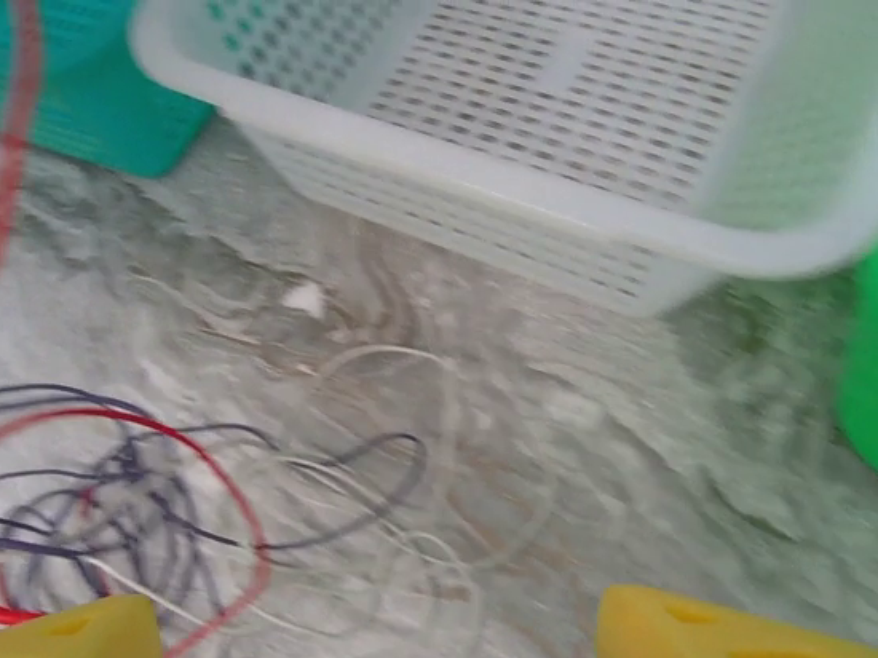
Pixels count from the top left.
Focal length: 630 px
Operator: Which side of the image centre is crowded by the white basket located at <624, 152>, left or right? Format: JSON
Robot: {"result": "right"}
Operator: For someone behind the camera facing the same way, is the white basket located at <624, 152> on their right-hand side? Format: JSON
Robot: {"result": "yes"}
